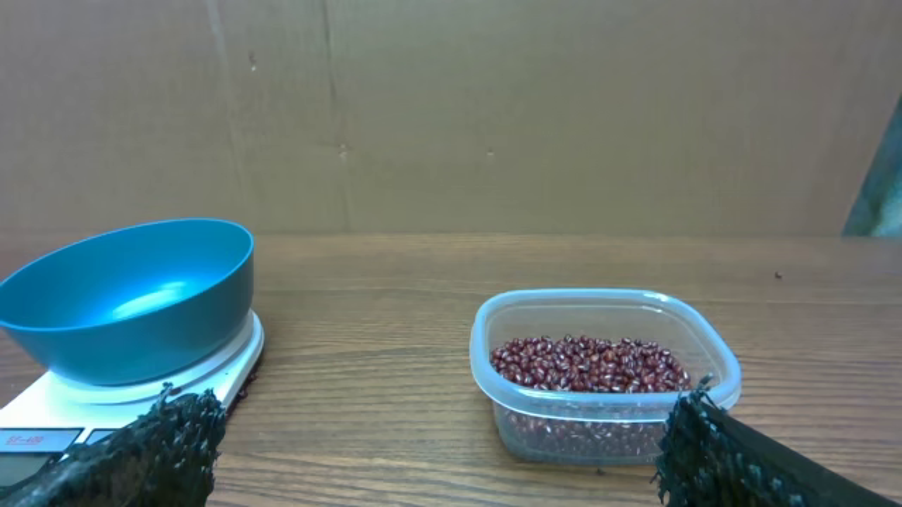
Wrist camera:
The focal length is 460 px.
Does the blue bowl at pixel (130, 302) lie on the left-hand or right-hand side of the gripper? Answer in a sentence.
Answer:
To line up with the blue bowl at pixel (130, 302), the gripper must shift left.
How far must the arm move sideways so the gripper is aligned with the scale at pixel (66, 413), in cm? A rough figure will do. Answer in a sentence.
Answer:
The horizontal offset in the image from the tool tip to the scale at pixel (66, 413) is 26 centimetres left.
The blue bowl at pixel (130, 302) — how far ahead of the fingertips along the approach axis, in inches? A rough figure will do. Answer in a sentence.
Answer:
The axial distance from the jaws to the blue bowl at pixel (130, 302) is 11 inches.
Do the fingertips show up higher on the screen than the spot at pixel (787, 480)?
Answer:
Yes.
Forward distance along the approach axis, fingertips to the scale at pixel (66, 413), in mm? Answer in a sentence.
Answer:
Looking down the gripper's axis, the fingertips are behind the scale at pixel (66, 413) by 165 millimetres.
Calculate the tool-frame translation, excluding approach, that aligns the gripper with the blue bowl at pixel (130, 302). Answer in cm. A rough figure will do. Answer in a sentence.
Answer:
To center the blue bowl at pixel (130, 302) on the tool axis, the gripper moves 28 centimetres left and 13 centimetres down.
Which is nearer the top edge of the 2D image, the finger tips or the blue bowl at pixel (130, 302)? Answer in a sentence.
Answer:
The blue bowl at pixel (130, 302) is nearer the top of the 2D image than the finger tips.
